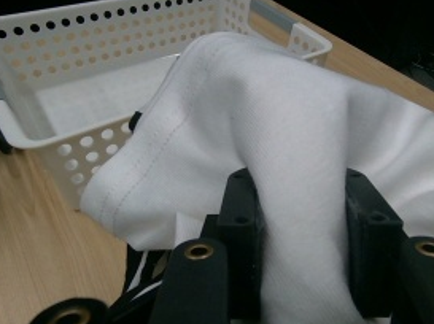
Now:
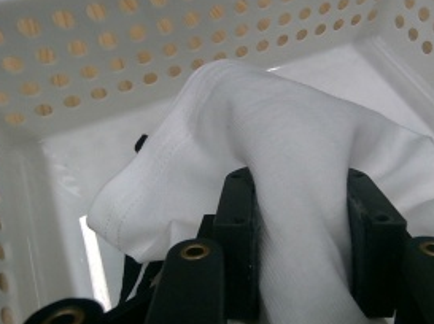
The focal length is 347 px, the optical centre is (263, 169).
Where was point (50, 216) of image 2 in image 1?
[43, 119]
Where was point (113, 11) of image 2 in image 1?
[73, 22]
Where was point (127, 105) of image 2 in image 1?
[81, 75]
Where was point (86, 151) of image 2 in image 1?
[59, 95]
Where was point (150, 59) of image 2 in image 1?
[92, 48]
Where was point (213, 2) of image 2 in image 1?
[121, 20]
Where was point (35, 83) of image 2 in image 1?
[35, 57]
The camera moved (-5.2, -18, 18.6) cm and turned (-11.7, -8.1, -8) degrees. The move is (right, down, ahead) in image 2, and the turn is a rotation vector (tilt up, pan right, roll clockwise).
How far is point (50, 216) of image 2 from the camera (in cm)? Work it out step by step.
Match in image 1: (43, 119)
Lens distortion: small
With the camera's turn undone = (43, 119) rotated by (11.7, 8.1, 8) degrees = (110, 23)
Shift in y = 23 − 216 = -193 px
Pixels from centre = 23 − 169 = -146 px
Depth = (focal length × move down − pixels from centre × move ahead) ÷ shift = (347 × (-18) − (-146) × 18.6) ÷ (-193) = (-6246 − (-2715.6)) ÷ (-193) = -3530.4 ÷ (-193) = 18.3 cm
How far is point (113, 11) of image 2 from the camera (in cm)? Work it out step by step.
Match in image 1: (73, 22)
Lens distortion: small
With the camera's turn undone = (73, 22) rotated by (11.7, 8.1, 8) degrees = (142, -82)
Shift in y = -82 − 11 = -93 px
Pixels from centre = -82 − 169 = -251 px
Depth = (focal length × move down − pixels from centre × move ahead) ÷ shift = (347 × (-18) − (-251) × 18.6) ÷ (-93) = (-6246 − (-4668.6)) ÷ (-93) = -1577.4 ÷ (-93) = 17.0 cm
